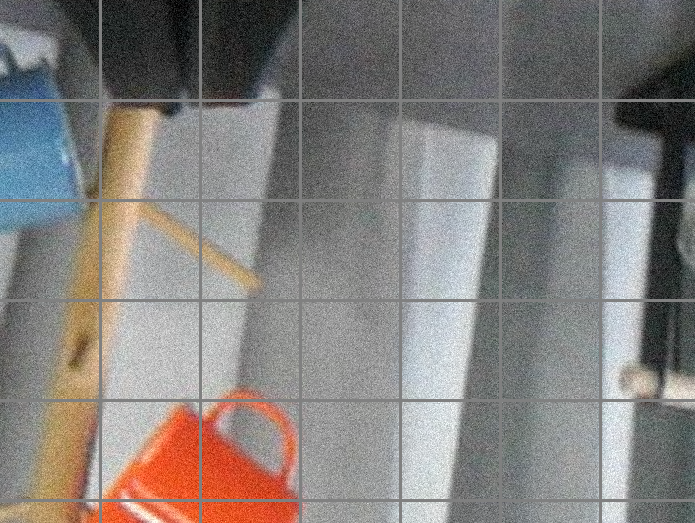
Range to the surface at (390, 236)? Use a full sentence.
The range from the camera to the surface at (390, 236) is 30.1 in.
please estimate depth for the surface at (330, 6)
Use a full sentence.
In camera coordinates, the surface at (330, 6) has a depth of 25.9 in.
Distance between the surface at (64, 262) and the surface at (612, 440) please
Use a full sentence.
The surface at (64, 262) and the surface at (612, 440) sit about 13.3 in from each other.
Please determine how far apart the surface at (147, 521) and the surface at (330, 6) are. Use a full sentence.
The distance from the surface at (147, 521) to the surface at (330, 6) is 11.4 in.
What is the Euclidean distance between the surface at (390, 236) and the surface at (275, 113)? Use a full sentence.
As the crow flies, the surface at (390, 236) to the surface at (275, 113) is 3.9 in.
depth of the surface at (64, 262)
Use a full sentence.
From where the picture was taken, the surface at (64, 262) is about 27.9 in away.
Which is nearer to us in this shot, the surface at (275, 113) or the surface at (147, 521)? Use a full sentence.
In the comparison between the surface at (275, 113) and the surface at (147, 521), the closer to the camera is the surface at (147, 521).
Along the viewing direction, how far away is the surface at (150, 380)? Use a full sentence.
Along the camera's viewing axis, the surface at (150, 380) is 27.3 in out.
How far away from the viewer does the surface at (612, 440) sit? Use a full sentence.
The z-distance from the camera to the surface at (612, 440) is 30.7 in.
